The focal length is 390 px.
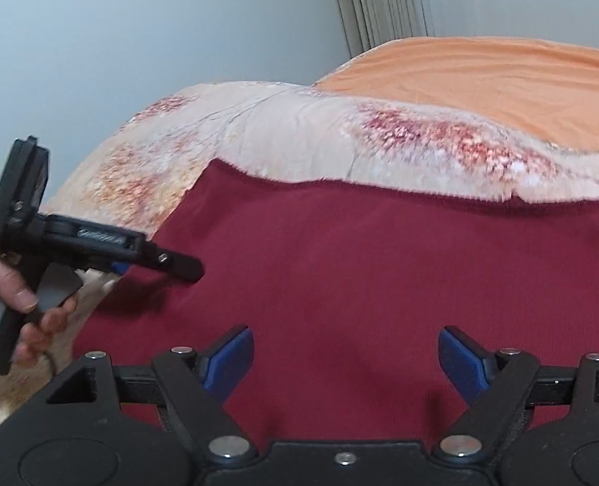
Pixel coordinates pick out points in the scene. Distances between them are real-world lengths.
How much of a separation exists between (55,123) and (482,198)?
1380 mm

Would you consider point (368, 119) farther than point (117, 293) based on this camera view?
Yes

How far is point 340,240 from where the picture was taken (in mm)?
284

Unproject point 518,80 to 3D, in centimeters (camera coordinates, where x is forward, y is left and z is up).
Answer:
(68.7, -45.4, 34.5)

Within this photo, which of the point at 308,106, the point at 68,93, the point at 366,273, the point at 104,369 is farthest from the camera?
the point at 68,93

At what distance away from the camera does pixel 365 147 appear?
35.8 centimetres

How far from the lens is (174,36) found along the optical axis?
1422 millimetres

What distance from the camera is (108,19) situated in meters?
1.17

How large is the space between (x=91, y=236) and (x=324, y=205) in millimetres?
184

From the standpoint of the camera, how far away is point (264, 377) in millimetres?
229

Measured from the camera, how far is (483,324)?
0.657ft

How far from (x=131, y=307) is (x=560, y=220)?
0.34 m

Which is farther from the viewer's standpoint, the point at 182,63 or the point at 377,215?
the point at 182,63

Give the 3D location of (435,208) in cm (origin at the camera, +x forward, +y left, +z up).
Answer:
(28.5, -10.3, 2.6)

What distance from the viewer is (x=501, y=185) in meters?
0.27

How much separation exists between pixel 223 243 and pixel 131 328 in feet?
0.34

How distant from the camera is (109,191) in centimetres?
46.7

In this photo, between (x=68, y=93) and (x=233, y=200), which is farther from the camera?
(x=68, y=93)

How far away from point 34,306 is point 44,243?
0.05 metres

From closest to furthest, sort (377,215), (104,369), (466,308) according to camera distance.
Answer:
(104,369) < (466,308) < (377,215)

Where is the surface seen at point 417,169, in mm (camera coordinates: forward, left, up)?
(315, -98, 61)

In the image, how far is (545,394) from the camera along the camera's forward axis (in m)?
0.07

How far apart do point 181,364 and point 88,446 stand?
33mm
